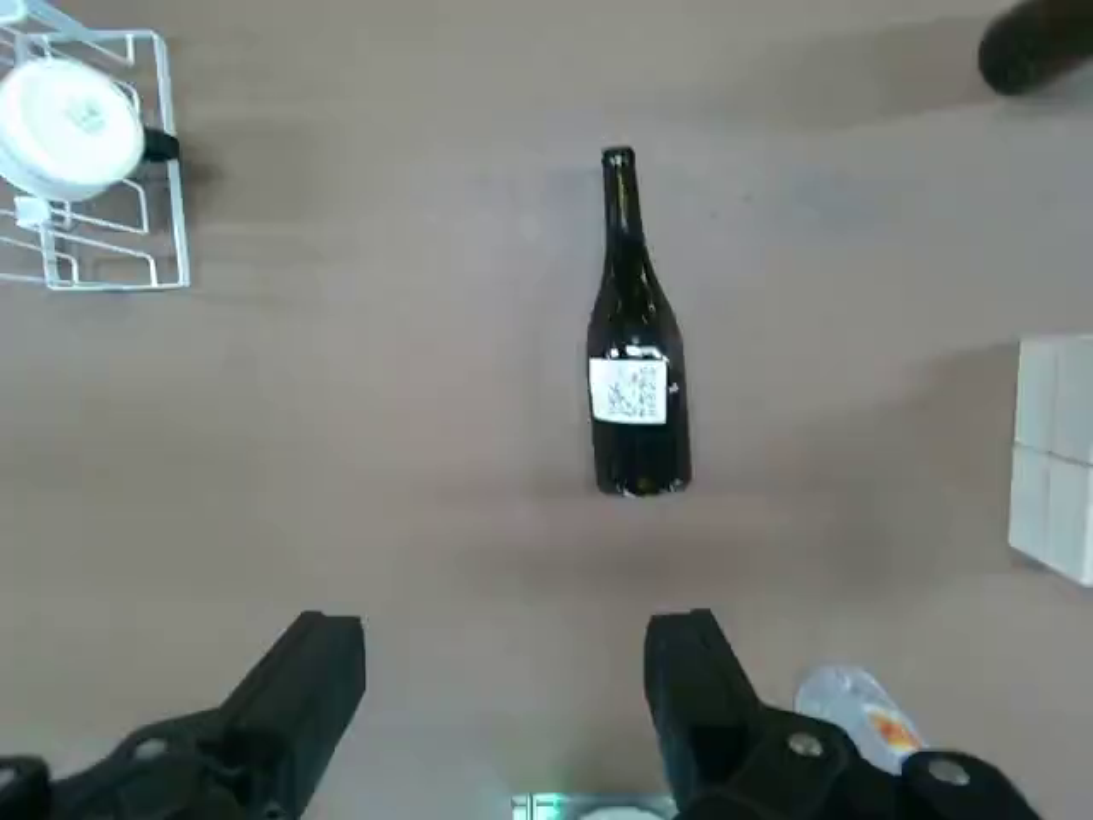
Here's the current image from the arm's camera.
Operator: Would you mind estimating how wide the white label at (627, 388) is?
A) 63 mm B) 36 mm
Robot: A
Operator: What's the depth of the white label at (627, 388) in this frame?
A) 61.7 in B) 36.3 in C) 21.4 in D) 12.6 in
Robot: C
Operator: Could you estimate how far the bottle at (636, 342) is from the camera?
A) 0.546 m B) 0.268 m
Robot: A
